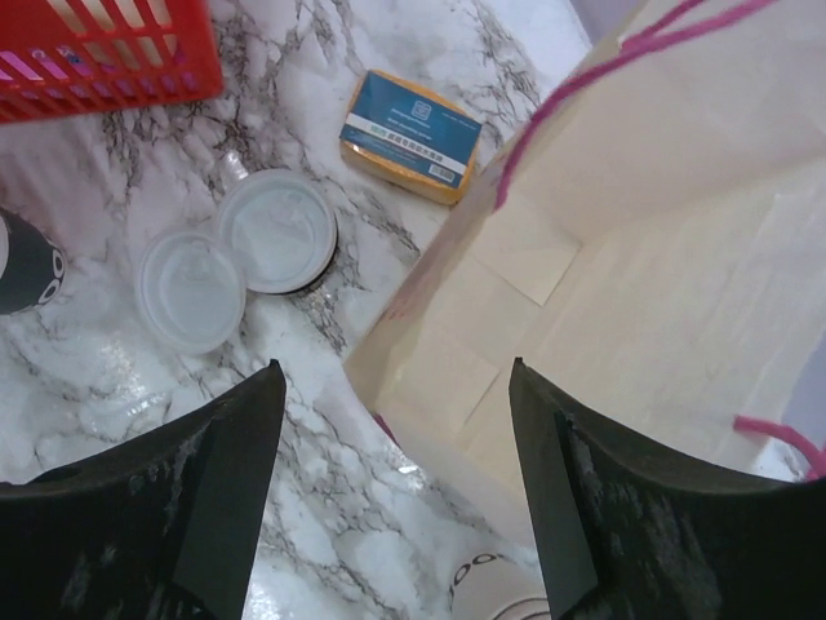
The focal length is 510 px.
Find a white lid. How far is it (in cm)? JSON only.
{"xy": [276, 222], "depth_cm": 38.5}
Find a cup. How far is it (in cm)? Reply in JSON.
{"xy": [492, 588], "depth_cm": 34.0}
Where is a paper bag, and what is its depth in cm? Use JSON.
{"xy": [649, 261], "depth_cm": 30.2}
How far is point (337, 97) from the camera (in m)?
0.423
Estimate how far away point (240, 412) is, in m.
0.112
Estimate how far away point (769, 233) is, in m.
0.222
